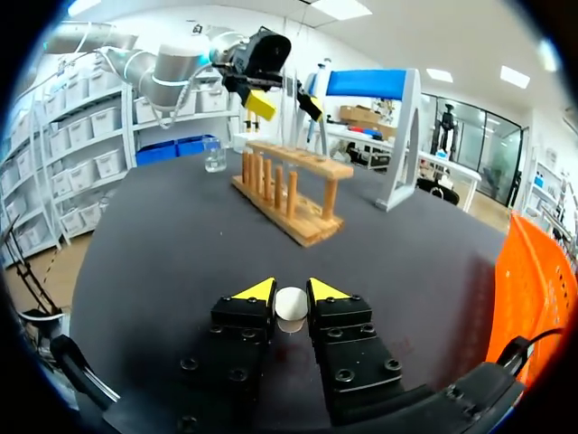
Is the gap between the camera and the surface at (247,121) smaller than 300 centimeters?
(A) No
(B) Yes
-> B
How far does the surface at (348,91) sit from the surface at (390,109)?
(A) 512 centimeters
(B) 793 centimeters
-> A
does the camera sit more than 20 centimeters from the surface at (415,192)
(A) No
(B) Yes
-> B
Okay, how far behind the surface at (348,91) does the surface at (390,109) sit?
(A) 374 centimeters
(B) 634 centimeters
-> A
